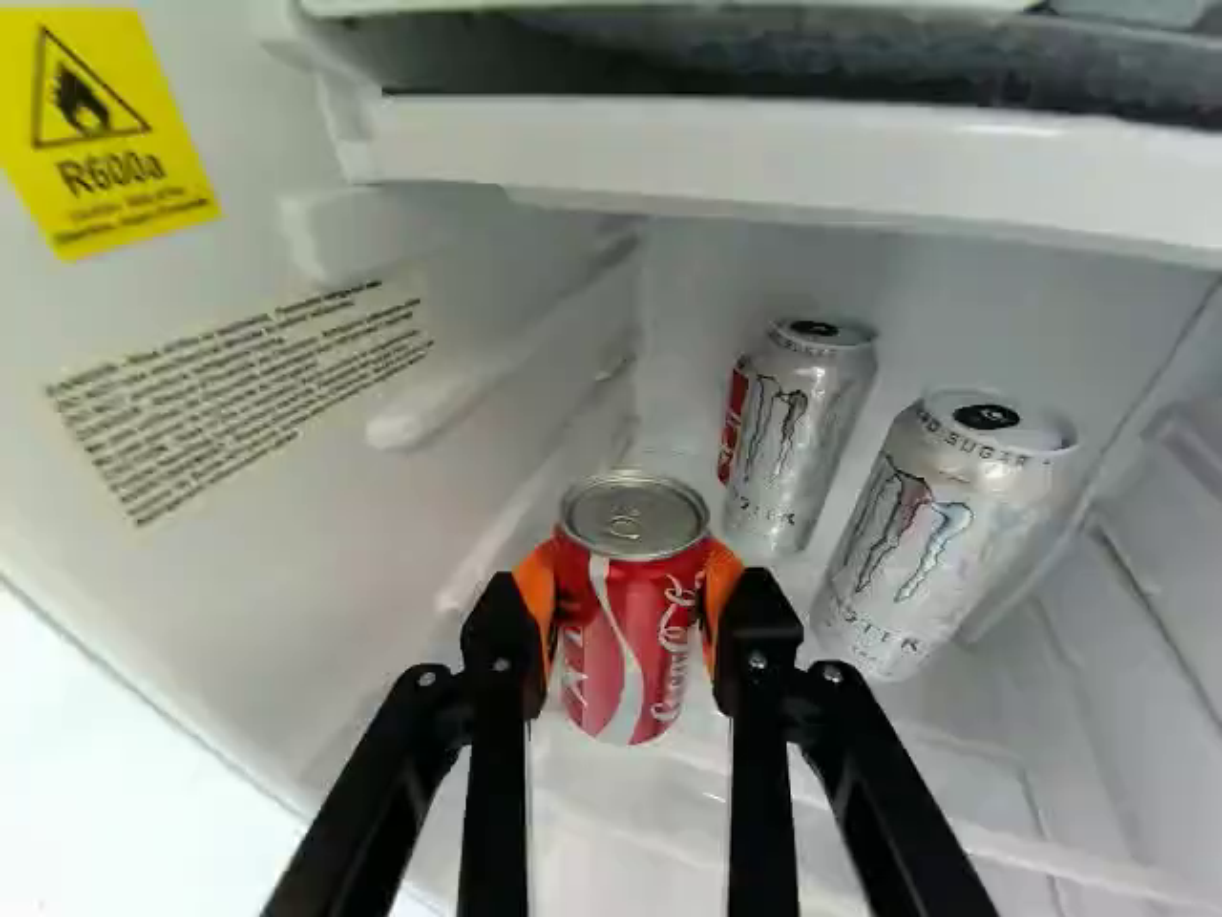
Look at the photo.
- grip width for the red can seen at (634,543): 0.049 m
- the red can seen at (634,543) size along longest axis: 0.105 m
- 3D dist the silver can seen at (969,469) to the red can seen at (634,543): 0.122 m
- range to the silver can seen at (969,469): 0.161 m
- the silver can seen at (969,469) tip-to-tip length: 0.140 m
